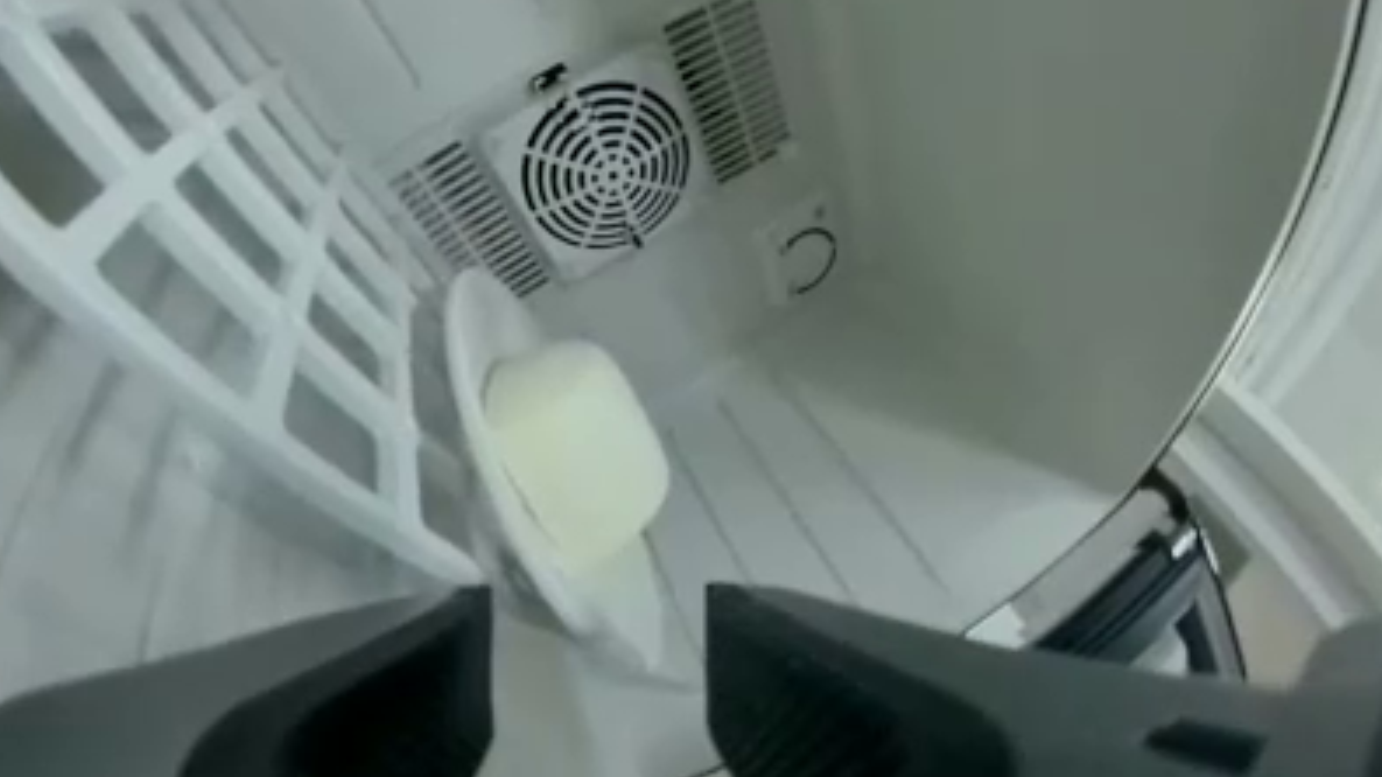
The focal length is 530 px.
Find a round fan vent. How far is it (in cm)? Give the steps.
Pixel: (607, 155)
Edges: (542, 231), (666, 107)
Size in the image = √((666 - 542)² + (231 - 107)²) = 175 px
True size ≈ 7.8 cm
Distance = focal length · true size / size in the image = 530 · 7.8 / 175 = 23.6 cm
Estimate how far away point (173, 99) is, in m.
0.08
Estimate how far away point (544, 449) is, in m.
0.14
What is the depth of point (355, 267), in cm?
13.4
